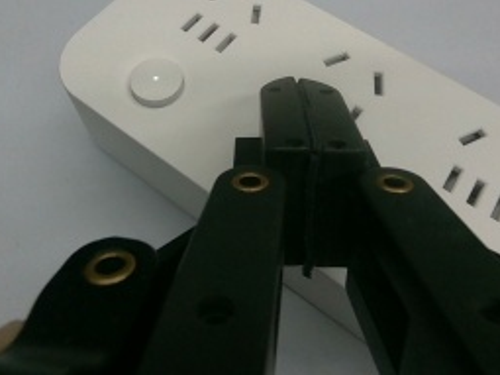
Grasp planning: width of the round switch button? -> 1.4 cm
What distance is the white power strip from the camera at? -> 11.1 cm
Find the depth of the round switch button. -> 11.2 cm
